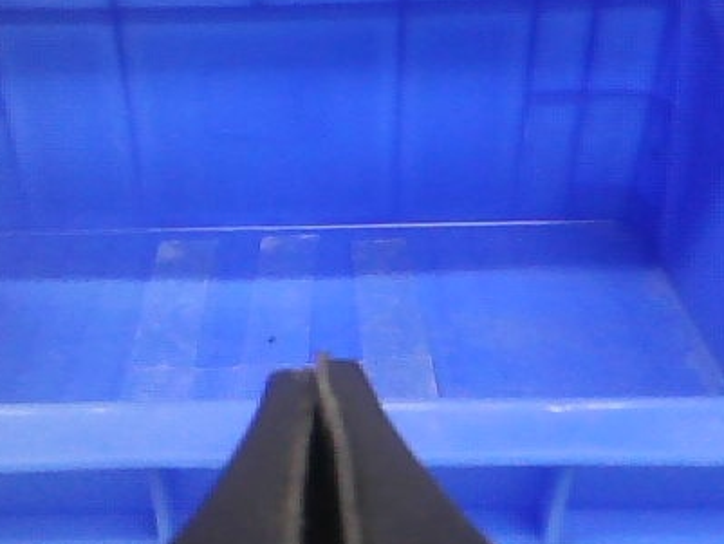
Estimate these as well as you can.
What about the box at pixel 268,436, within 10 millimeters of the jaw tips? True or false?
false

